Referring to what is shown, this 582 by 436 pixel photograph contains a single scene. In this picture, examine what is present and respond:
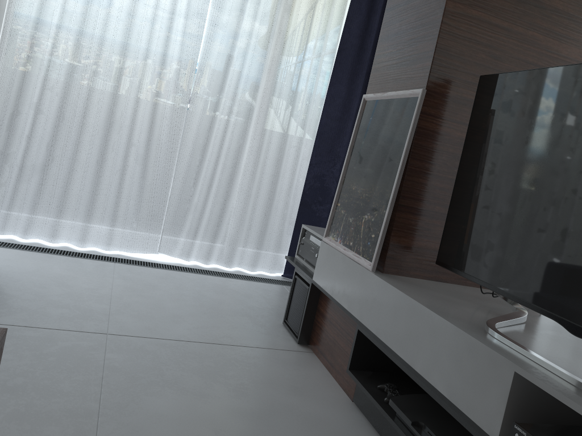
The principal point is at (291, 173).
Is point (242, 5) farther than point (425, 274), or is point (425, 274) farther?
point (242, 5)

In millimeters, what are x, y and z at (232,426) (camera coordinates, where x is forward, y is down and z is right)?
(1558, 785, -183)

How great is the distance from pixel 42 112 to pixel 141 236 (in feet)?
3.16

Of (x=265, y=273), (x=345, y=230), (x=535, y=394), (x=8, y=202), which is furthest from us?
(x=265, y=273)

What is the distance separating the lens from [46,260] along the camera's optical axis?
2.75m

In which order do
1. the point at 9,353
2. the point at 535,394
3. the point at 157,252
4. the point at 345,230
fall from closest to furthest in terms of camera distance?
the point at 535,394 → the point at 9,353 → the point at 345,230 → the point at 157,252

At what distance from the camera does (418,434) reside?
4.68 feet

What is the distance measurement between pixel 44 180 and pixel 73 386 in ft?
5.74

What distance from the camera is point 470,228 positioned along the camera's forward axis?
5.57ft

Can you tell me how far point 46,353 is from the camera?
5.73ft

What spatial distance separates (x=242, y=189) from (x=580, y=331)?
2433 mm

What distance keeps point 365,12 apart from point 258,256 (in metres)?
1.87

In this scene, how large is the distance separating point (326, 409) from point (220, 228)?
175 cm

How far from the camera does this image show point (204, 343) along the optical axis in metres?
2.14

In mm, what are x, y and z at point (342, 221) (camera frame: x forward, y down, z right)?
(2208, 211, 226)

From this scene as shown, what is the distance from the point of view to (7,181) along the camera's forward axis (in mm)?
2992

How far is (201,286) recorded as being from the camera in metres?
2.92

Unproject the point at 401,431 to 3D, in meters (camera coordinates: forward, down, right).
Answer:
(1.50, 0.77, 0.33)

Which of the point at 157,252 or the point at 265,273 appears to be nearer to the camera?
the point at 157,252

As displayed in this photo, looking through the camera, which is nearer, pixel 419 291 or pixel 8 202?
pixel 419 291

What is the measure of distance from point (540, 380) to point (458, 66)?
1.17 meters

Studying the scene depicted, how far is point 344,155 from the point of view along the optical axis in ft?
11.7

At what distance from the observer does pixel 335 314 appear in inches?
85.5
